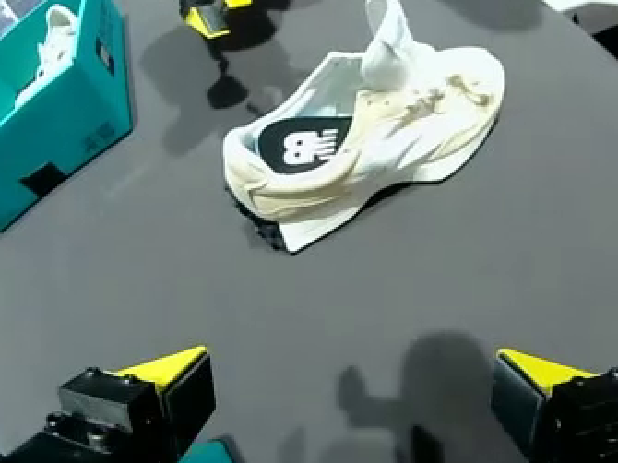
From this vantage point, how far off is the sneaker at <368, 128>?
I'd estimate 28.0 cm.
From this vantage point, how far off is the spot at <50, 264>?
I'd estimate 43.1 cm.
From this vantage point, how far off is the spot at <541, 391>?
I'd estimate 7.5 cm.
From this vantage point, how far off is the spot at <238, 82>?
I'd estimate 46.7 cm.
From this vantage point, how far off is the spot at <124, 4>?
I'd estimate 67.5 cm.
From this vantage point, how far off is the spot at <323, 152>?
I'd estimate 31.5 cm.
